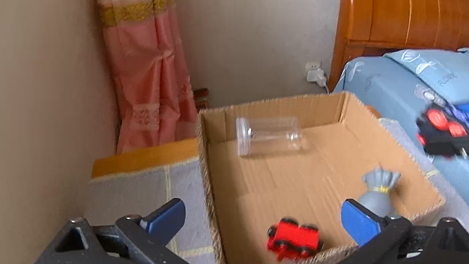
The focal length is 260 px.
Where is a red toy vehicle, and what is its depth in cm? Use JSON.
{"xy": [292, 240], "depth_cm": 22.0}
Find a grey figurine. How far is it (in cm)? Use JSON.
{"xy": [381, 180], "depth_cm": 25.9}
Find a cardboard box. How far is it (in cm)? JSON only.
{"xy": [250, 193], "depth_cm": 31.5}
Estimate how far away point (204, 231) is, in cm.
28.6
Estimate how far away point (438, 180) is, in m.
0.350
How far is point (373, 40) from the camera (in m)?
0.975
